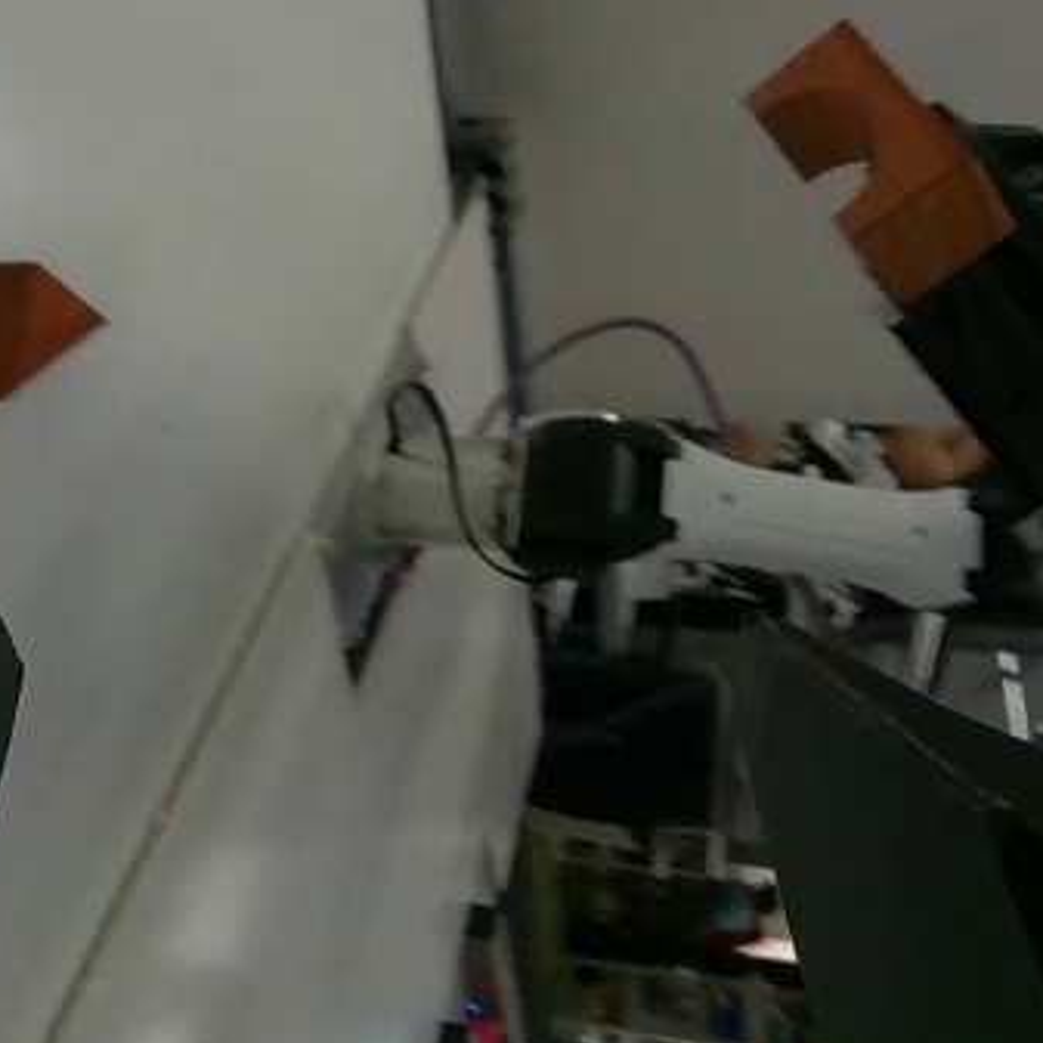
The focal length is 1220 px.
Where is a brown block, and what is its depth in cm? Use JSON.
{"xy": [7, 320], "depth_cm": 33.7}
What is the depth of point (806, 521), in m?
0.66
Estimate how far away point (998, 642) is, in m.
0.69
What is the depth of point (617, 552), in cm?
64.6
